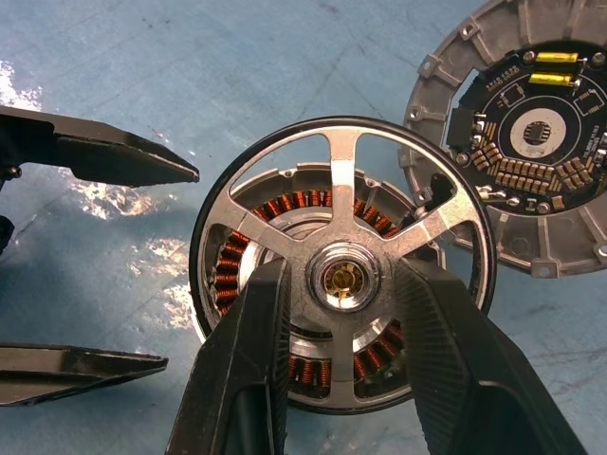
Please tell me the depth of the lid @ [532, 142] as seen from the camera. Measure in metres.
0.123 metres

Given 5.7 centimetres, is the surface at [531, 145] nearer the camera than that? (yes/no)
No

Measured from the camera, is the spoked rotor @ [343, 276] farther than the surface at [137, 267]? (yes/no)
No

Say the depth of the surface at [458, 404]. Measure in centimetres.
6.2 centimetres

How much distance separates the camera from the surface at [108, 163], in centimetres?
14.8 centimetres

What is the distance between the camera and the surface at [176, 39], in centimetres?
22.9 centimetres

